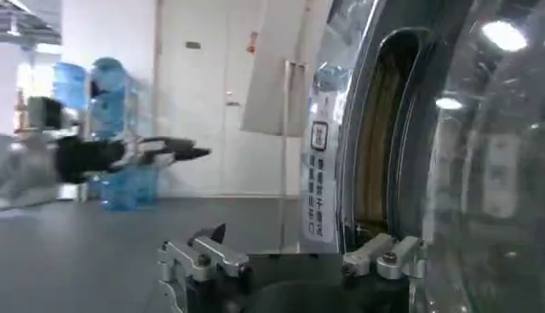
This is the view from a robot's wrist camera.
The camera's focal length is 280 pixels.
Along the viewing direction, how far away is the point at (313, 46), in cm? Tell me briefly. About 138 centimeters from the camera.
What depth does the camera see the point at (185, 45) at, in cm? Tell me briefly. 340 centimeters from the camera.
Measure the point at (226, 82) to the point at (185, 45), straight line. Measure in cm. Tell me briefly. roughly 67 centimeters
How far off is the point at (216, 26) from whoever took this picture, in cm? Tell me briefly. I'd say 341 centimeters.
